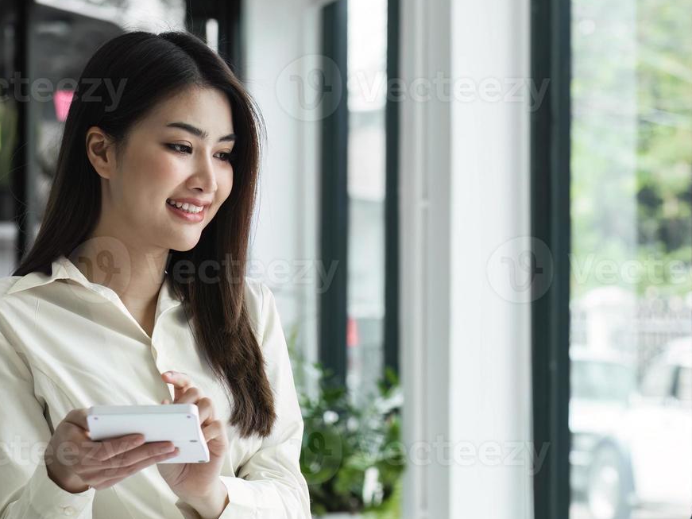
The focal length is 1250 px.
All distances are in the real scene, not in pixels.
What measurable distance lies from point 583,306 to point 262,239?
4.41 ft

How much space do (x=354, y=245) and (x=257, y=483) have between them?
2.61 m

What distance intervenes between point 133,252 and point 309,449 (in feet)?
5.86

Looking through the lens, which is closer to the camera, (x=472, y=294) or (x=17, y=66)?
(x=472, y=294)

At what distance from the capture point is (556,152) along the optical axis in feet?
11.3

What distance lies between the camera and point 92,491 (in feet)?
5.34

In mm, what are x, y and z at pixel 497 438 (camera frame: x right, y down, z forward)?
(417, 491, 3401)

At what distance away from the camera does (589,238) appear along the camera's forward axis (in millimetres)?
3770

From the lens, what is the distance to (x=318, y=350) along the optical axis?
4515 mm

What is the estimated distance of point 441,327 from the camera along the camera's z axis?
11.1 ft

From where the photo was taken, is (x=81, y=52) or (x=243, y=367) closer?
(x=243, y=367)

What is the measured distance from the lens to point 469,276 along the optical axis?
336cm

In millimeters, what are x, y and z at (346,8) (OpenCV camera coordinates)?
(4, -900, 4505)

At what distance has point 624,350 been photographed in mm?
3674

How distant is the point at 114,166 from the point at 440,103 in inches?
62.4

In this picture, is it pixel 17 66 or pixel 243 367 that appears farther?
pixel 17 66

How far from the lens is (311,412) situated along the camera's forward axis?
377cm

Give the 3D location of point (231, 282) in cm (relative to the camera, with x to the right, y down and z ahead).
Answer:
(-18, 4, 202)

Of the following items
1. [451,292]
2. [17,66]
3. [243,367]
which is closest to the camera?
[243,367]

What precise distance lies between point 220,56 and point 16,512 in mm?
828

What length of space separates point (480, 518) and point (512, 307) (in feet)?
1.92

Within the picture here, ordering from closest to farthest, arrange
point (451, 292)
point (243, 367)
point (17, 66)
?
1. point (243, 367)
2. point (451, 292)
3. point (17, 66)

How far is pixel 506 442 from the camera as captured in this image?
11.2ft
